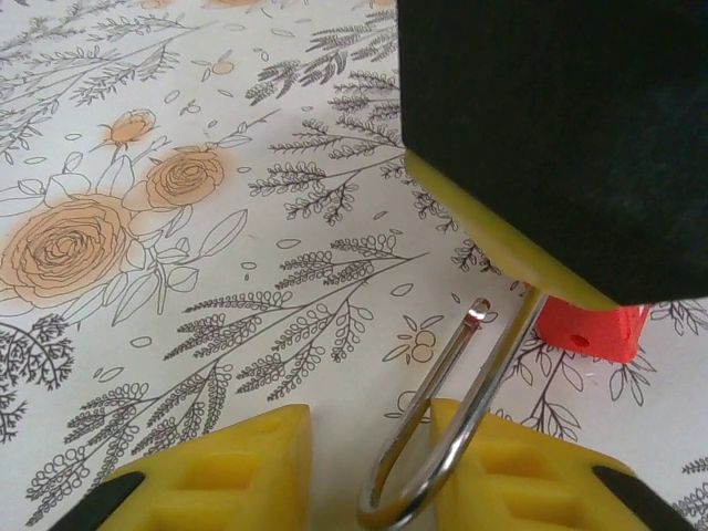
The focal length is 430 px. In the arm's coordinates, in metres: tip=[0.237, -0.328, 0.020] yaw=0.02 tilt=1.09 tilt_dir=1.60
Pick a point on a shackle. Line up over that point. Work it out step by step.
Shackle: pixel (487, 382)
Where the gripper would land: (366, 430)
Offset right in the picture ≈ 0.023 m
Offset up in the picture ≈ 0.003 m
Picture right, in the arm's axes = (cos(yaw), sin(yaw)) = (cos(0.02), sin(0.02)) = (1.000, 0.020)
Picture up, in the arm's axes = (-sin(yaw), cos(yaw)) = (-0.020, 1.000)
Move = offset right × picture right + offset up × picture up = 0.023 × (1.000, 0.020) + 0.003 × (-0.020, 1.000) = (0.023, 0.003) m
Goal = tip + move = (0.237, -0.328) + (0.023, 0.003) = (0.260, -0.325) m
Distance to move = √(0.023² + 0.003²) = 0.023 m
Lined up already (within 0.02 m)? 0.023 ≥ 0.02, so no
